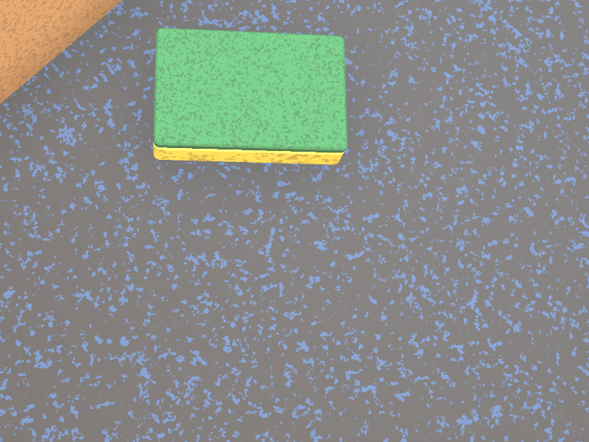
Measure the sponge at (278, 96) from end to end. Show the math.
Actual size ~ 9.8 cm
Opposite edges: (155, 93), (345, 99)
Size in the image = sqrt((345 - 155)**2 + (99 - 93)**2) = 190 px
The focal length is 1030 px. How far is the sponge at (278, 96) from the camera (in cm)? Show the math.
Distance from the camera = focal length * actual size / size in the image = 1030 * 9.8 / 190 = 53.1 cm
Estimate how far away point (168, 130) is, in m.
0.51
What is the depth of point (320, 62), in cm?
53.5
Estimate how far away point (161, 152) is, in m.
0.52
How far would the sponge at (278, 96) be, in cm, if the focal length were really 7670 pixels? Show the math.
Distance from the camera = focal length * actual size / size in the image = 7670 * 9.8 / 190 = 395.6 cm
